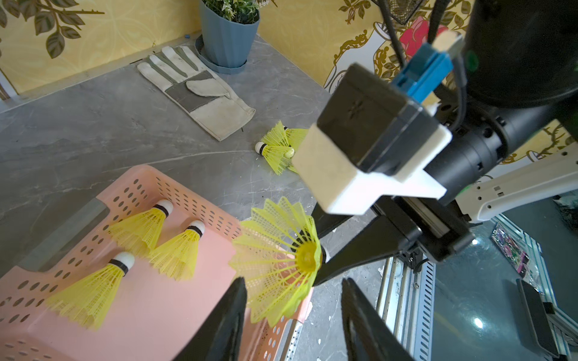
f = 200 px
### Which one's nearer, the spot at (163,261) or the spot at (493,231)? Use a full sentence.
In the comparison between the spot at (163,261) and the spot at (493,231), the closer to the camera is the spot at (163,261).

### Compare the depth of the spot at (215,70) and the spot at (61,309); which is closer to the camera? Use a full sentence.
Between the spot at (215,70) and the spot at (61,309), the one more in the foreground is the spot at (61,309).

### Could you estimate how far the spot at (339,16) is from the camera? Use a full sentence.
The spot at (339,16) has a depth from the camera of 0.589 m.

### What distance is the spot at (162,180) from the camera at? Use a full sentence.
From the lens, the spot at (162,180) is about 0.286 m away.

### Let me know the depth of the spot at (53,102). Use a full sentence.
In camera coordinates, the spot at (53,102) has a depth of 0.348 m.

### How far does the spot at (162,180) sit from the spot at (61,309)? Use a full sentence.
The distance separating the spot at (61,309) and the spot at (162,180) is roughly 0.168 m.

